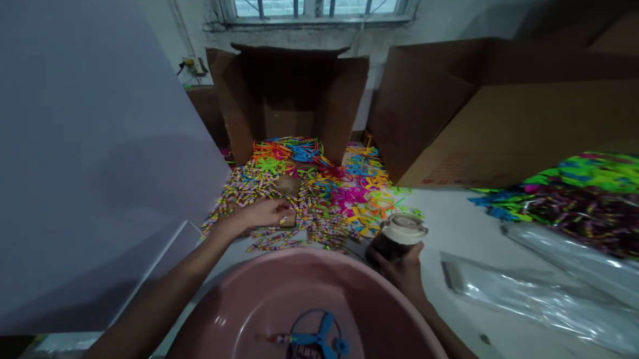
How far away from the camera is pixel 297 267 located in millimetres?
324

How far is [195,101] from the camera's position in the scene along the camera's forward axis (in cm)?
71.9

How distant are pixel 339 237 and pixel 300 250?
0.178 metres

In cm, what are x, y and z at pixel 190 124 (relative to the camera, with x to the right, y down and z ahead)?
(-36.1, -20.5, 43.8)

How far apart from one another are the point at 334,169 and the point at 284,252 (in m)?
0.541

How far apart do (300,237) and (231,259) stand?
187 millimetres

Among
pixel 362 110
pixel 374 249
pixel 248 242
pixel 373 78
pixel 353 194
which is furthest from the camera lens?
pixel 362 110

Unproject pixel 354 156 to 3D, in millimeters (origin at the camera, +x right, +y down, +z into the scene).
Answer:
(186, -170, 984)

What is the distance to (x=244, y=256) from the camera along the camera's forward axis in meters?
0.414

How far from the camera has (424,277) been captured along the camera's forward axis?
0.441 meters

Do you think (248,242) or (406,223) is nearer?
(406,223)

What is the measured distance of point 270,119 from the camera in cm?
101.7

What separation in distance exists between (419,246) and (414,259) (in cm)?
3.4

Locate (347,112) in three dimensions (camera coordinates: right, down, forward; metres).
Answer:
(0.102, -0.326, 0.650)

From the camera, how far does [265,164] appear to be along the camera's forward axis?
718mm

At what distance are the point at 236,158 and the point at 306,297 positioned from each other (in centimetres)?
64.0

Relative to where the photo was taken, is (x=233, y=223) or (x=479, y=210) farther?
(x=479, y=210)

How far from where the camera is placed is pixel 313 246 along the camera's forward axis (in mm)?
460

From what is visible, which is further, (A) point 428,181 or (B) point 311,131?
(B) point 311,131

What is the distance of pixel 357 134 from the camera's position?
1.277 metres

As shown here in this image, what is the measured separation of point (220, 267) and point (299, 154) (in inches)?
25.18

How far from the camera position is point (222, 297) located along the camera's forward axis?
0.857 ft

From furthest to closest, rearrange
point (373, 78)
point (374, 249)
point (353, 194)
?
1. point (373, 78)
2. point (353, 194)
3. point (374, 249)
